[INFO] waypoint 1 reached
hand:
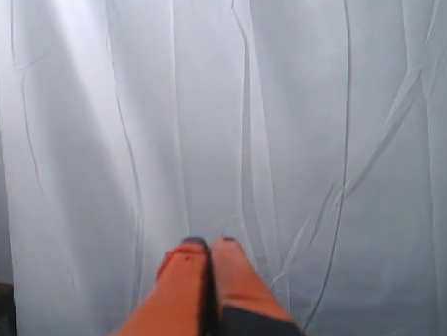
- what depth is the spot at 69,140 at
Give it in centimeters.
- 77.3 cm
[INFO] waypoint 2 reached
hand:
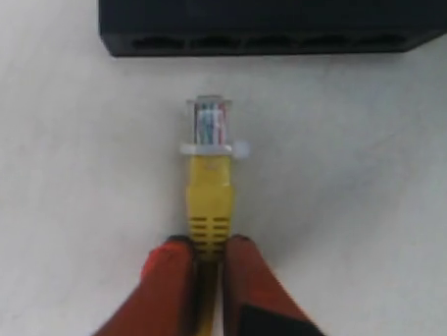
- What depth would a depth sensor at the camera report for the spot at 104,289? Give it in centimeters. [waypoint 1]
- 79.0 cm
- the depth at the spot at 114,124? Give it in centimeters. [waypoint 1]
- 77.3 cm
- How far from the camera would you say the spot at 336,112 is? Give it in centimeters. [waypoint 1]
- 78.0 cm
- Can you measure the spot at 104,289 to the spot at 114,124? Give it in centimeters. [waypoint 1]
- 26.7 cm
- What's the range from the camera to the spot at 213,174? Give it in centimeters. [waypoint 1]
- 78.5 cm
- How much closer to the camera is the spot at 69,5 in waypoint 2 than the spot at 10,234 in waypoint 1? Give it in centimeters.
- 65.4 cm
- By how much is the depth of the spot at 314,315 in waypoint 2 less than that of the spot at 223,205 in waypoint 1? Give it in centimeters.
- 66.4 cm
